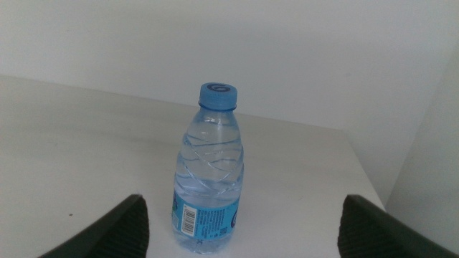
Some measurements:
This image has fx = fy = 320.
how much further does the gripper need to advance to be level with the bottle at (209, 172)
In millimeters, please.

146 mm

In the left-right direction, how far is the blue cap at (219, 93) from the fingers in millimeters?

left: 16 mm

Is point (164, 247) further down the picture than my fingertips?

yes

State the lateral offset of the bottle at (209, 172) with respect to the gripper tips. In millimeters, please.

left: 24 mm

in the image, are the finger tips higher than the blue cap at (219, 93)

no

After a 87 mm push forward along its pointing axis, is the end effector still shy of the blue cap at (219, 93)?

yes

